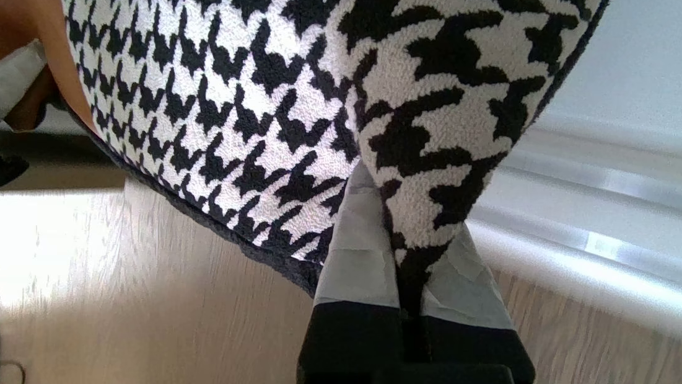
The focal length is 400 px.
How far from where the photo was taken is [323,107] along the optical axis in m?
0.154

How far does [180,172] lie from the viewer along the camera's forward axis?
201 mm

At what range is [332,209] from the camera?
16.7 cm

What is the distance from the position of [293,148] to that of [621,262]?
0.851 ft

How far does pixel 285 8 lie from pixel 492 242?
0.256m

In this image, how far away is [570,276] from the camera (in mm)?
296

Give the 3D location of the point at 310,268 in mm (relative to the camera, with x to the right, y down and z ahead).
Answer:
(-13, 33, 173)

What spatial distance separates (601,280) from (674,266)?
0.151 feet

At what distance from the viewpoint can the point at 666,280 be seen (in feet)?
0.875

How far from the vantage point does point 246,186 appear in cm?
18.4

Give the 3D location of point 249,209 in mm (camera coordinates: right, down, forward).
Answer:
(-42, 8, 185)

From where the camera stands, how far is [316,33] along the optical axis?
0.446ft

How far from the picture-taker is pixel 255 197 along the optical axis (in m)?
0.183

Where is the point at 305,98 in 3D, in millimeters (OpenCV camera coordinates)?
(-14, -36, 155)

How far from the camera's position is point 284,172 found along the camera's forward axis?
17.5 cm
